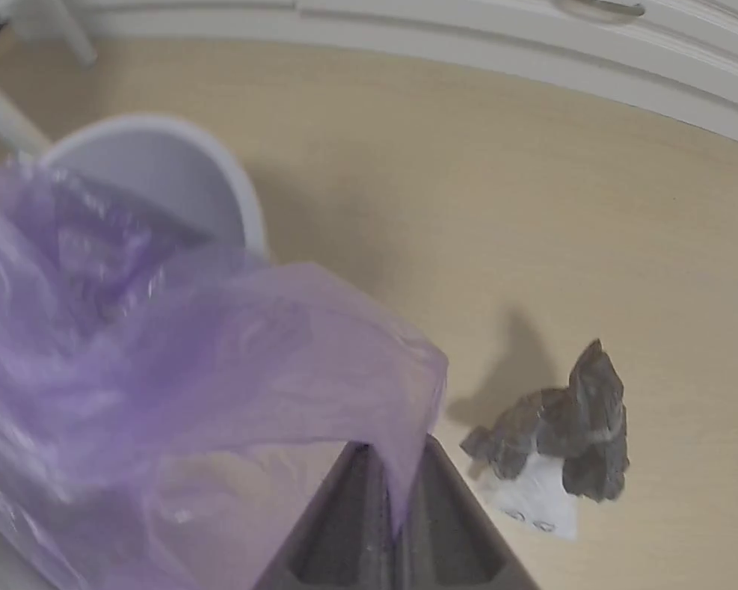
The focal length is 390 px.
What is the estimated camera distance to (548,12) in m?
0.367

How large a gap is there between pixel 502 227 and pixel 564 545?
1.176ft

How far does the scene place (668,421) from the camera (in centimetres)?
36.6

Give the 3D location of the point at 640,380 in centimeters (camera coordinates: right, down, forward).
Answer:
(30.2, 10.6, 38.1)

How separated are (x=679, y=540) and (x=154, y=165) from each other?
63.3 cm

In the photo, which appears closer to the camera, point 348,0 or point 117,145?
point 117,145

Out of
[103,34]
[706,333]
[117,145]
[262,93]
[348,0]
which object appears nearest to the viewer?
[117,145]

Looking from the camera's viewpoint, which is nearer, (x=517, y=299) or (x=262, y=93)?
(x=517, y=299)

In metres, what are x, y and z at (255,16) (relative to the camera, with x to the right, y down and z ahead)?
(-0.183, -0.424, 0.496)

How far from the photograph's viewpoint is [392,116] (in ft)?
1.605

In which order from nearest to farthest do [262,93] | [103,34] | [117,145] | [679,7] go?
[117,145]
[679,7]
[262,93]
[103,34]

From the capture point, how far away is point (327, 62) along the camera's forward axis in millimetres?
525

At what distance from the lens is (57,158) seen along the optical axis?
217 millimetres

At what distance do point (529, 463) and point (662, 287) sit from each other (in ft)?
0.946

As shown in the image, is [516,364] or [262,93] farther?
[262,93]

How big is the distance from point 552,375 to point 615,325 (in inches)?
3.81

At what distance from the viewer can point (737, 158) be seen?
43.8cm

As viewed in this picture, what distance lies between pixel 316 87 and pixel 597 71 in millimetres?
409

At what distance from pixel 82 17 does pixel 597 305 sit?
100.9 cm

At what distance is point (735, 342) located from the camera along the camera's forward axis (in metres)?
0.377

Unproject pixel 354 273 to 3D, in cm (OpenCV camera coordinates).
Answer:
(-1.6, -2.4, 43.7)

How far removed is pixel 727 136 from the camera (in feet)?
1.446

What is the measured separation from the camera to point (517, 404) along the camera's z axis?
317mm
